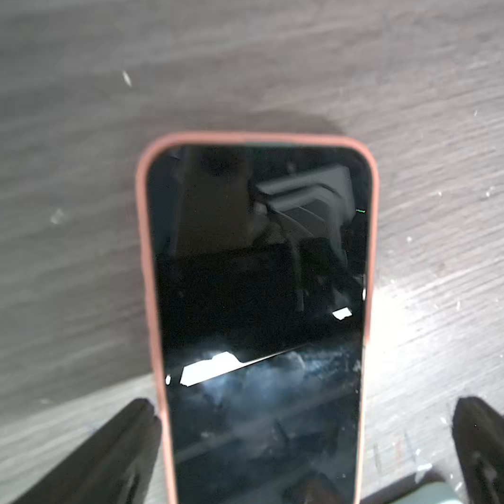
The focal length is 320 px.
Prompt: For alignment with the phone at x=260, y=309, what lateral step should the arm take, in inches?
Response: Best guess: 0.5 inches to the left.

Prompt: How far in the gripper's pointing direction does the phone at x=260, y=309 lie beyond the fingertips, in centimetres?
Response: Something like 2.1 centimetres.

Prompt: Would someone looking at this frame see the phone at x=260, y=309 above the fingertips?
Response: Yes.

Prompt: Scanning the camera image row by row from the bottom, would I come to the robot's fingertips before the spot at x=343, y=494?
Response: No.

